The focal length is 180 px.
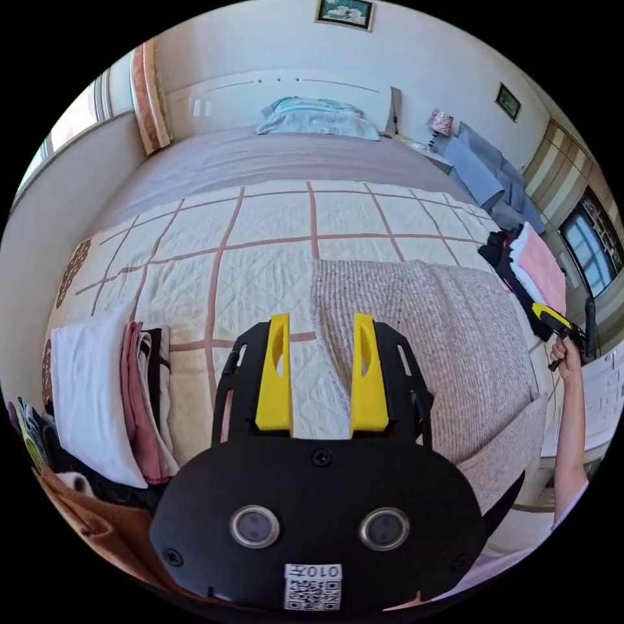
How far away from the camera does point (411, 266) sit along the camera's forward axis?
0.336 m

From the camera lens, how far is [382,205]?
46.1 centimetres

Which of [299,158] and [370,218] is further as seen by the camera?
[299,158]

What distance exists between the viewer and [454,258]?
1.318ft

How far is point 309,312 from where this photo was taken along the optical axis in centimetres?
29.4

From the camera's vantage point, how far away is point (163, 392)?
0.204 metres

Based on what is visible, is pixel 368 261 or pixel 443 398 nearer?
pixel 443 398

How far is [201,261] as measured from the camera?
320mm

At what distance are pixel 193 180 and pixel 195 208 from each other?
27.1 cm

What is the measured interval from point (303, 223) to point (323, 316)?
0.787 feet

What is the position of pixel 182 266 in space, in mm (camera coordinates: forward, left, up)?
(313, 277, 109)

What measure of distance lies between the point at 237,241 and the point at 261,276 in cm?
11.6

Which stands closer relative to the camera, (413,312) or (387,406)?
(387,406)

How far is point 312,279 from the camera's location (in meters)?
0.311

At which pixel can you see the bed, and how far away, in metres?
(273, 221), 0.381 metres

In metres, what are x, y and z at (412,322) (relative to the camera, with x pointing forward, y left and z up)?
(0.288, -0.169, -0.006)

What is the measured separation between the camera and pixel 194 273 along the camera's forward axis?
30.7 centimetres

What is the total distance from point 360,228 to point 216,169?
2.111ft
